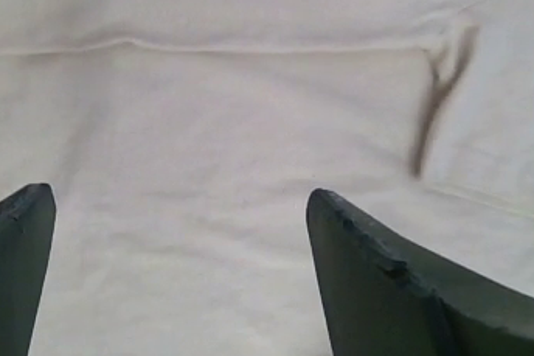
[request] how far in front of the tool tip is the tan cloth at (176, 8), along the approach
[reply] About 0.17 metres
